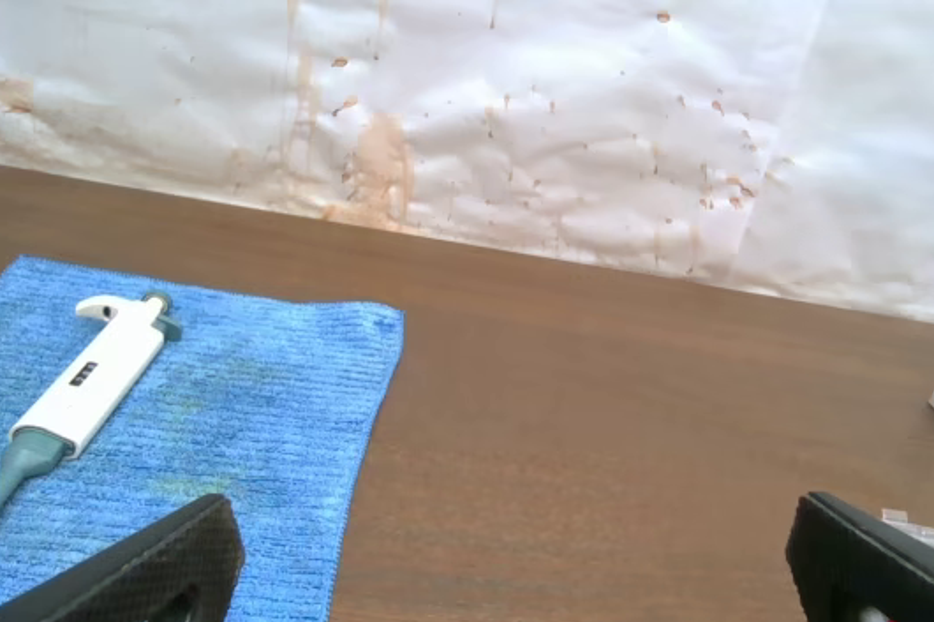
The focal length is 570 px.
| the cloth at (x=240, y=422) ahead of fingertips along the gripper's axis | 7.6 inches |
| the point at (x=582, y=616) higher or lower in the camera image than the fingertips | Lower |
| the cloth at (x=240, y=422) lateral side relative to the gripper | Left |
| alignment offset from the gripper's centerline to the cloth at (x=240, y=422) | Left 6.6 inches, down 5.2 inches |
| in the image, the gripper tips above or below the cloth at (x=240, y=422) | Below |
